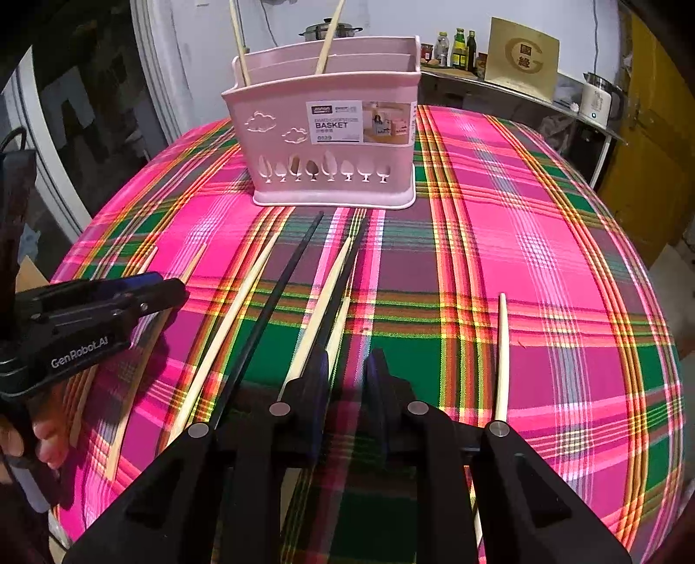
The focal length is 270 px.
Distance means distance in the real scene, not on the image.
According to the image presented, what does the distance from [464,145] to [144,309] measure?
374 mm

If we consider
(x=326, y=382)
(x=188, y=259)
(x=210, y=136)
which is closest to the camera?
(x=326, y=382)

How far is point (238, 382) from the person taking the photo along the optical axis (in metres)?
0.128

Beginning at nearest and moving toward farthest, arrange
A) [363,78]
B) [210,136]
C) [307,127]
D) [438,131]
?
[363,78], [307,127], [438,131], [210,136]

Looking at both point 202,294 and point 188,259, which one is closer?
point 202,294

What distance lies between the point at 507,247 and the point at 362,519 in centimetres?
19.2

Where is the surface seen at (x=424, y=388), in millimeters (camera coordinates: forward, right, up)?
(119, 38, -47)

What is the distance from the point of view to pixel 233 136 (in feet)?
1.244

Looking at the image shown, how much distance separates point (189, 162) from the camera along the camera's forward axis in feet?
1.099

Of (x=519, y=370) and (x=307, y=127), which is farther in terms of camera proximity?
(x=307, y=127)

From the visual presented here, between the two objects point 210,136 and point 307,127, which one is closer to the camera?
point 307,127

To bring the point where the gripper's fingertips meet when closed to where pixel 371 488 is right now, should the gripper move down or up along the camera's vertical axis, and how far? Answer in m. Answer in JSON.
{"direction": "down", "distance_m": 0.050}

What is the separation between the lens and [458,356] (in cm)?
12.6

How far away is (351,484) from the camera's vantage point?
0.095 meters

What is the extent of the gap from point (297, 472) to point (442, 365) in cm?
8.8

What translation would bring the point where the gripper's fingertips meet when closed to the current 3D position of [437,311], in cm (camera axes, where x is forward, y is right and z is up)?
(1.5, 5.0, 2.5)

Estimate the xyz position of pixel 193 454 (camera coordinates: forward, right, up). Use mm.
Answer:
(54, -42, -45)

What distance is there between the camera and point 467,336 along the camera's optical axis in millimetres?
132

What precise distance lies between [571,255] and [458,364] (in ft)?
0.492

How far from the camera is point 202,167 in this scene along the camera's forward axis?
307 mm

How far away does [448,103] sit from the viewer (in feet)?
3.417

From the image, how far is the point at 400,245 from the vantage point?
178mm

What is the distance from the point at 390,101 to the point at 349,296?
129mm

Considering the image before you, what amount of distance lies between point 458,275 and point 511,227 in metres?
0.080

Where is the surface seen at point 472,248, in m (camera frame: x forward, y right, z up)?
(0.171, 0.089, 0.030)

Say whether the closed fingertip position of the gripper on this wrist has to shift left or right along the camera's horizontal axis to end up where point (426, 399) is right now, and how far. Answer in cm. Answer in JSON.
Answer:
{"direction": "right", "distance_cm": 3.7}

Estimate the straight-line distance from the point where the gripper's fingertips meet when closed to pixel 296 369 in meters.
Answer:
0.026
